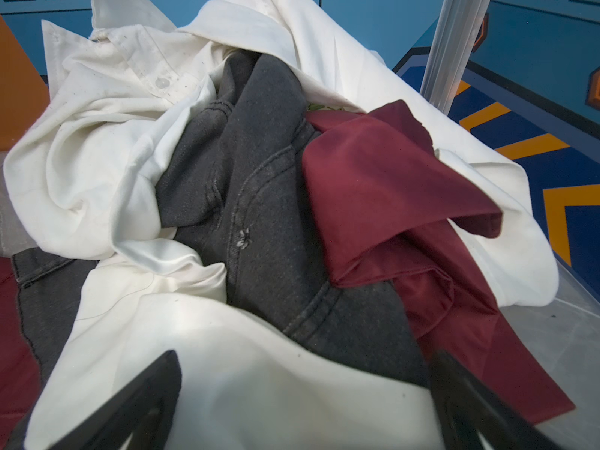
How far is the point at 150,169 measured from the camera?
0.529 feet

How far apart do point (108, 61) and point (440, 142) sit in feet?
1.03

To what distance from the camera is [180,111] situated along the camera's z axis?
0.18 metres

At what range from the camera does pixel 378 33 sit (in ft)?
1.22

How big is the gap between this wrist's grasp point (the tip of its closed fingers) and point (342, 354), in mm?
16

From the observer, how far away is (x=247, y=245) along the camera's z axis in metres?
0.12

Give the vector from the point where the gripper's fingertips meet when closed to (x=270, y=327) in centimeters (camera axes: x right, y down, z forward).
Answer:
(-1.2, -0.9, 0.8)

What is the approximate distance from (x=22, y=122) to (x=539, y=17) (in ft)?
2.31

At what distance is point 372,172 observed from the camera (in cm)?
11.9

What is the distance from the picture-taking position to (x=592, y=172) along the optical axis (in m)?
0.24

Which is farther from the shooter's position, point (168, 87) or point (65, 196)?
point (168, 87)

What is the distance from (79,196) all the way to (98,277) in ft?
0.18

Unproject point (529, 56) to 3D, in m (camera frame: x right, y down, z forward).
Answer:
(0.263, -0.181, 0.279)

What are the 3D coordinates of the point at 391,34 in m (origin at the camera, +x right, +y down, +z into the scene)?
(0.140, -0.271, 0.374)

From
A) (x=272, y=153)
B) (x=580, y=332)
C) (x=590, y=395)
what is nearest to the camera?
(x=272, y=153)

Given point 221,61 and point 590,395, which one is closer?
point 590,395

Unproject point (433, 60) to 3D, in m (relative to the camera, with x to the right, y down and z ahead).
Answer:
(0.214, -0.246, 0.394)

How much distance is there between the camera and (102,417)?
66 mm

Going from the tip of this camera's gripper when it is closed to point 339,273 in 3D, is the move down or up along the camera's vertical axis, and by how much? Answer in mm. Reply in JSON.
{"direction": "up", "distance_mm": 29}

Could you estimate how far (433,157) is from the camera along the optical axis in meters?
0.12

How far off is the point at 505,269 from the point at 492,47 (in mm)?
299

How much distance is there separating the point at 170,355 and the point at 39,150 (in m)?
0.21

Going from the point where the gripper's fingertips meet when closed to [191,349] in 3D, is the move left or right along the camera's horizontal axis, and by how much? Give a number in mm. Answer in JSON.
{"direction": "left", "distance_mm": 43}

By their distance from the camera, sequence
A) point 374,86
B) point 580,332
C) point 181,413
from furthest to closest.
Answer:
point 374,86 > point 580,332 > point 181,413

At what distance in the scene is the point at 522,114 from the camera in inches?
11.67

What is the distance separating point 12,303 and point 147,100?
0.18 m
